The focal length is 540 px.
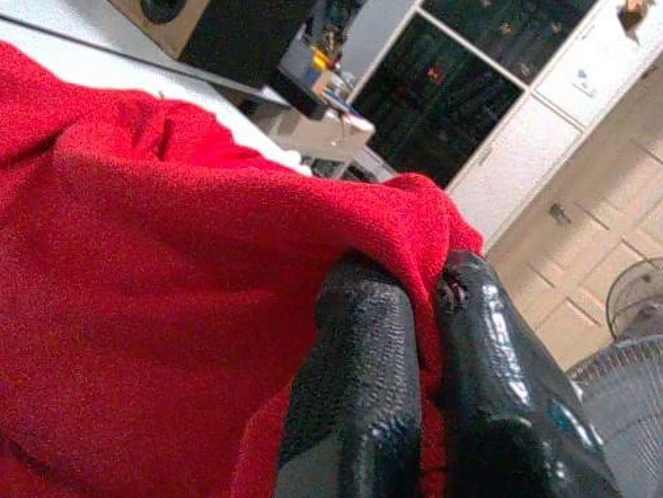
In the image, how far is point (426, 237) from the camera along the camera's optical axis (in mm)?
80

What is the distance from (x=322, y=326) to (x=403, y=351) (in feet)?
0.038

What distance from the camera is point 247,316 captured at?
0.362 ft

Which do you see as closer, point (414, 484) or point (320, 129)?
point (414, 484)

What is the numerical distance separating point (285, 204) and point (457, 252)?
0.094 ft

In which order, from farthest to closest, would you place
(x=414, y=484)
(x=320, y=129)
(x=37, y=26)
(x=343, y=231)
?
(x=320, y=129)
(x=37, y=26)
(x=343, y=231)
(x=414, y=484)

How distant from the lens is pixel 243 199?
94mm

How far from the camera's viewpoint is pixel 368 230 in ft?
0.252

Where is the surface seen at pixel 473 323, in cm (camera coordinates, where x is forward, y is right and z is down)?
(6.6, 1.8, 0.9)

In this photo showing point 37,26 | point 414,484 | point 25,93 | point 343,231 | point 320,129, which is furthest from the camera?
point 320,129

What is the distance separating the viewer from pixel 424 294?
7.3 cm

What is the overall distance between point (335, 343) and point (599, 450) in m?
0.033

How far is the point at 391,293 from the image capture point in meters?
0.069

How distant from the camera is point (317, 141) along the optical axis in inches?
51.98

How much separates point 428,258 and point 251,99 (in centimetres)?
101.5

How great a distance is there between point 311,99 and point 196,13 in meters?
0.345

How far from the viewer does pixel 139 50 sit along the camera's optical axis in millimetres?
787

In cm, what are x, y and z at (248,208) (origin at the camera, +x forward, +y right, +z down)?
(9.3, -1.4, -0.7)

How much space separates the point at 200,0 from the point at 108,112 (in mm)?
508

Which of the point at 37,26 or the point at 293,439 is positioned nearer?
the point at 293,439

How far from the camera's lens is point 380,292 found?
6.8 centimetres

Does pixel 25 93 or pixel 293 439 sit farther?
pixel 25 93

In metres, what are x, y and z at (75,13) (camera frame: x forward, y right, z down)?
(0.742, -0.354, -0.326)
